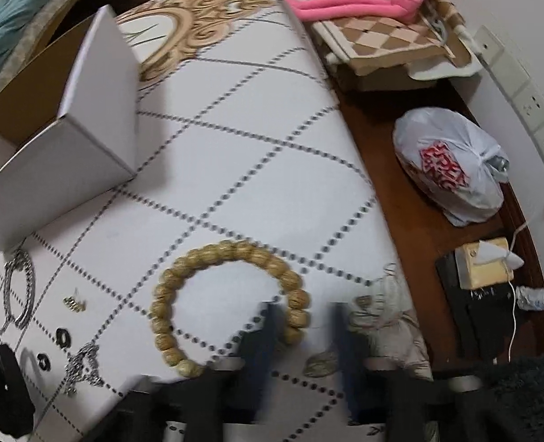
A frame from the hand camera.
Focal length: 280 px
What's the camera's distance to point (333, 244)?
I'd estimate 117 millimeters.

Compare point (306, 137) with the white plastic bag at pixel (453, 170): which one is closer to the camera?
Should be point (306, 137).

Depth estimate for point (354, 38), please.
461 millimeters.

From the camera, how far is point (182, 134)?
Roughly 142 millimeters.

